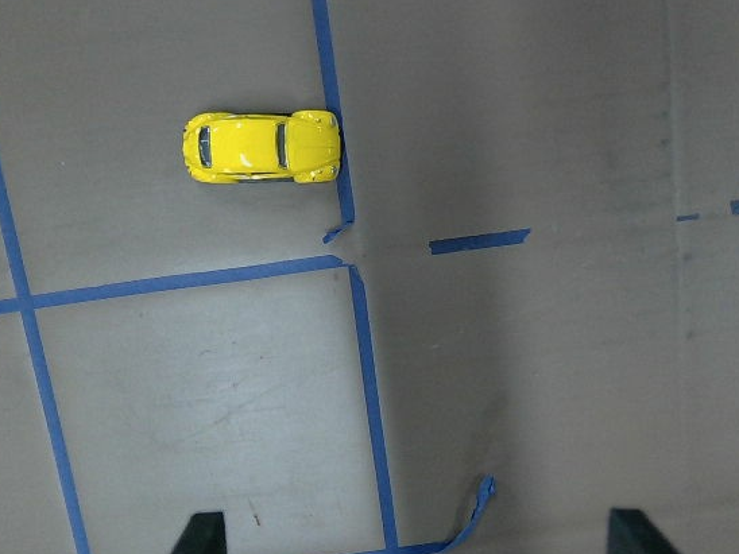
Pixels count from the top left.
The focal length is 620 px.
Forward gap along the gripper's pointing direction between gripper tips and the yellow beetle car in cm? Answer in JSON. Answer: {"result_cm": 25.9}
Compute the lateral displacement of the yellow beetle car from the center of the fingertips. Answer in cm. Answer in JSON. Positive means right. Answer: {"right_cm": -10.5}
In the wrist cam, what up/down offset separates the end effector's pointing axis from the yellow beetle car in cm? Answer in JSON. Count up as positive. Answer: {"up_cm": 12.4}
